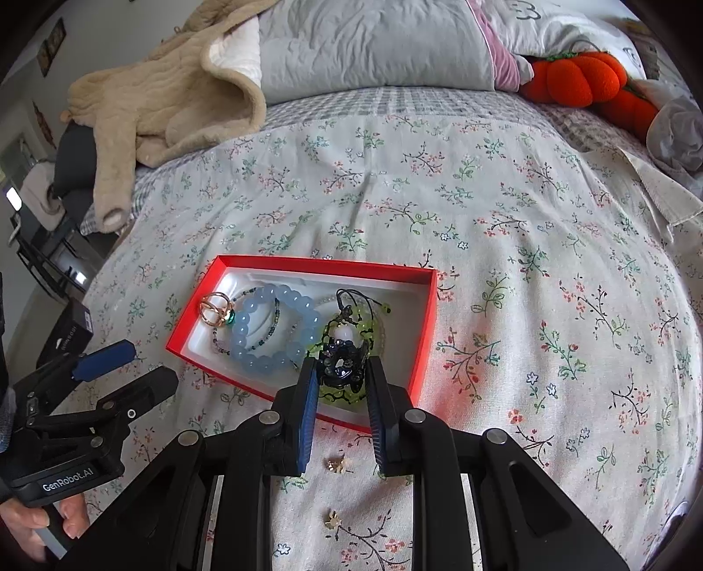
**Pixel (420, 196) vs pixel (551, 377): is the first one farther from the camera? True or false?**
true

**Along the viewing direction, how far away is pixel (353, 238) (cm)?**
~24.7 cm

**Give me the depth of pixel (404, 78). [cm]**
~46.6 cm

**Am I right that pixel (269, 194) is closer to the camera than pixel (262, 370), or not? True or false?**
false

